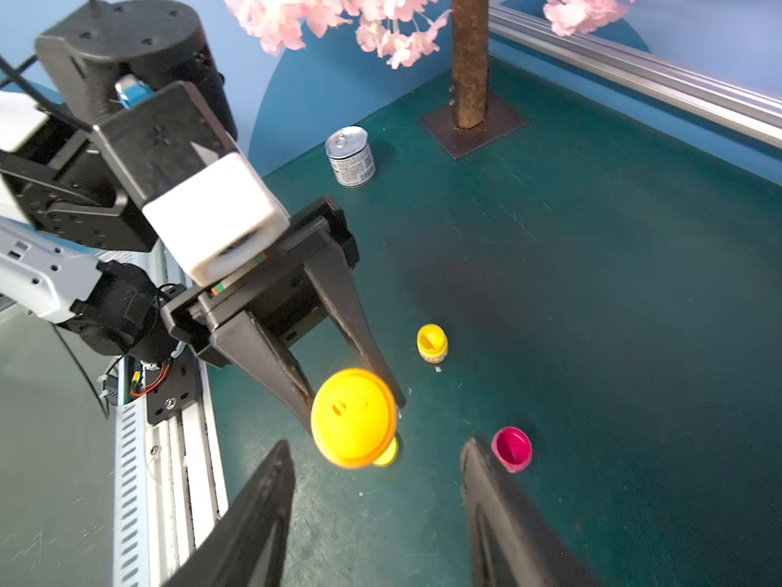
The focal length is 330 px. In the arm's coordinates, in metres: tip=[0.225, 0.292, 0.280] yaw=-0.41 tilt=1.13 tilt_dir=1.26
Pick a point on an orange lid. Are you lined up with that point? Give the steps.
Orange lid: at (353, 416)
Where the gripper would land if it went straight down: (437, 521)
Gap right in the picture ~ -0.012 m
Gap up in the picture ~ 0.019 m
Picture right, in the arm's axes = (cos(yaw), sin(yaw)) = (cos(-0.41), sin(-0.41)) = (0.917, -0.399)
Picture up, in the arm's axes = (-sin(yaw), cos(yaw)) = (0.399, 0.917)
Move = gap right * picture right + gap up * picture up = -0.012 * (0.917, -0.399) + 0.019 * (0.399, 0.917) = (-0.003, 0.022) m
Goal = tip + move = (0.225, 0.292) + (-0.003, 0.022) = (0.222, 0.314) m
Length of the move = sqrt((-0.003)**2 + 0.022**2) = 0.022 m
Lined up (within 0.02 m)? 0.022 >= 0.02, so no
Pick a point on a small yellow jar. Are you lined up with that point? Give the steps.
Small yellow jar: at (432, 344)
Where the gripper would land if it went straight down: (437, 521)
Gap right in the picture ~ 0.014 m
Gap up in the picture ~ 0.149 m
Picture right, in the arm's axes = (cos(yaw), sin(yaw)) = (cos(-0.41), sin(-0.41)) = (0.917, -0.399)
Picture up, in the arm's axes = (-sin(yaw), cos(yaw)) = (0.399, 0.917)
Move = gap right * picture right + gap up * picture up = 0.014 * (0.917, -0.399) + 0.149 * (0.399, 0.917) = (0.072, 0.131) m
Goal = tip + move = (0.225, 0.292) + (0.072, 0.131) = (0.297, 0.423) m
Length of the move = sqrt(0.072**2 + 0.131**2) = 0.149 m
Lined up (within 0.02 m)? 0.149 >= 0.02, so no
